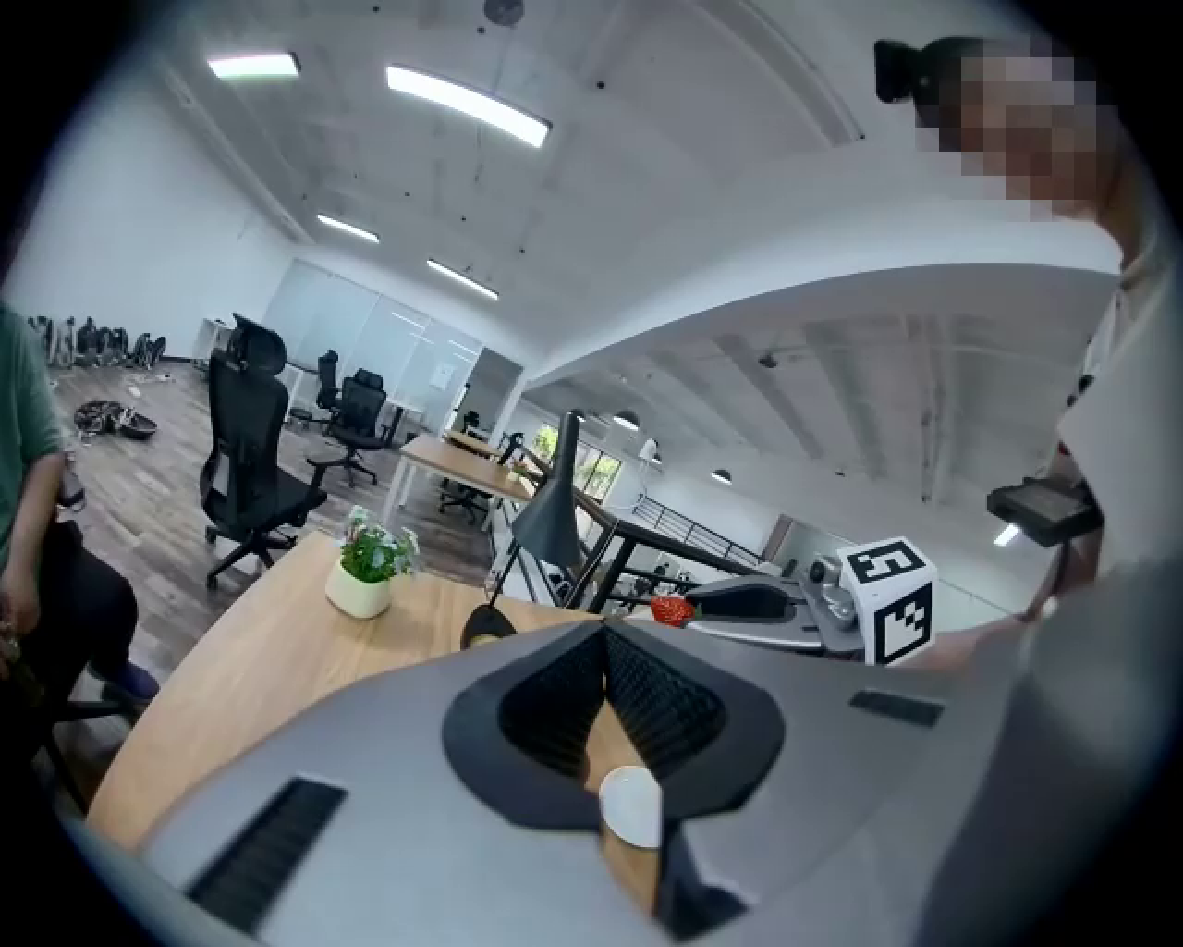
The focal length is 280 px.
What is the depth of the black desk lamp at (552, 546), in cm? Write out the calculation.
Actual size ≈ 13.2 cm
Edges: (510, 527), (579, 558)
Apparent size = sqrt((579 - 510)^2 + (558 - 527)^2) = 76 px
Distance = focal length * actual size / apparent size = 280 * 13.2 / 76 = 48.6 cm
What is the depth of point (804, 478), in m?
4.857
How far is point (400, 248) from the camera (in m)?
3.384
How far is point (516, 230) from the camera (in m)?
2.870
